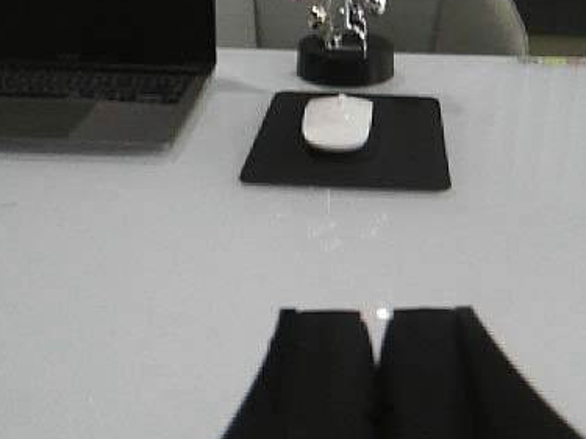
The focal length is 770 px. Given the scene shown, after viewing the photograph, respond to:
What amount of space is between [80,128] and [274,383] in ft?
1.98

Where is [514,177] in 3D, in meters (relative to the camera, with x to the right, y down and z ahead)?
(0.176, -0.033, 0.599)

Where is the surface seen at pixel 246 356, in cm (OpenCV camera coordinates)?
(-2.4, 7.3, 42.1)

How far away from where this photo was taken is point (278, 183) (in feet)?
1.93

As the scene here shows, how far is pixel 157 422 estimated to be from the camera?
1.250ft

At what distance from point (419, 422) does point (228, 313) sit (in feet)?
1.20

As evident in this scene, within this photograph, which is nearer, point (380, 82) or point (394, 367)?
point (394, 367)

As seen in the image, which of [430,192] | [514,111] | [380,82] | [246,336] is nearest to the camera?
[246,336]

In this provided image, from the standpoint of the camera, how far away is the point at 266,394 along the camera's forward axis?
0.10m

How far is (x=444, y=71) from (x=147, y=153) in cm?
35.6

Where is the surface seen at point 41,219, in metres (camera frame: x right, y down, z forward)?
(-0.172, -0.001, 0.552)

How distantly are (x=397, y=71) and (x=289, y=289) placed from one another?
0.42 meters

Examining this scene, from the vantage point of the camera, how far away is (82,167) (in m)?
0.62

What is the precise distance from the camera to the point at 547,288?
46.8 centimetres

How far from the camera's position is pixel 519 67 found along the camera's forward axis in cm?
83.0

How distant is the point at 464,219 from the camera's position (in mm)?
541

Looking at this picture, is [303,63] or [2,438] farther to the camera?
[303,63]

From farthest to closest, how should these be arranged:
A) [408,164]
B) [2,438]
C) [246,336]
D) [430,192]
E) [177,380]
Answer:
[408,164]
[430,192]
[246,336]
[177,380]
[2,438]

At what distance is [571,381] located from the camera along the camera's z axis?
396mm

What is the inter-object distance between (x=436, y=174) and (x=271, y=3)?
19.43 inches

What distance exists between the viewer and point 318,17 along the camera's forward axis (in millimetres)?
800

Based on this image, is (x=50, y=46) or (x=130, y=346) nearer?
(x=130, y=346)

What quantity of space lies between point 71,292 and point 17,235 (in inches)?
3.31
